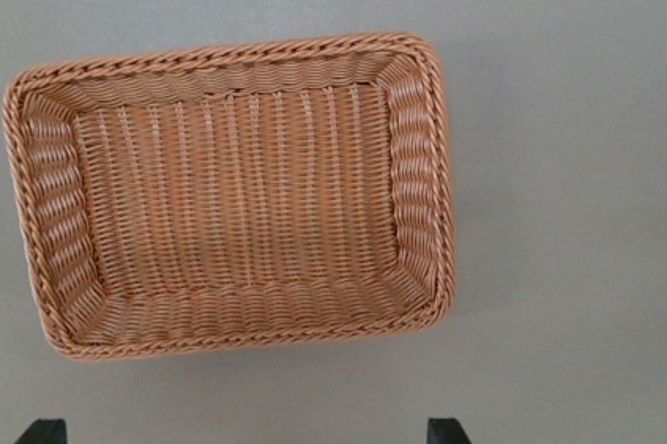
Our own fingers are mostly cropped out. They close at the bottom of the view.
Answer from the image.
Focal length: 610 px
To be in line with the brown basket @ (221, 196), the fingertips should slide 1.9in to the left.
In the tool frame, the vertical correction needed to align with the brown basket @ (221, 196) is 1.4in up.
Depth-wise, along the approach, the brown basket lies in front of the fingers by 14.9in.
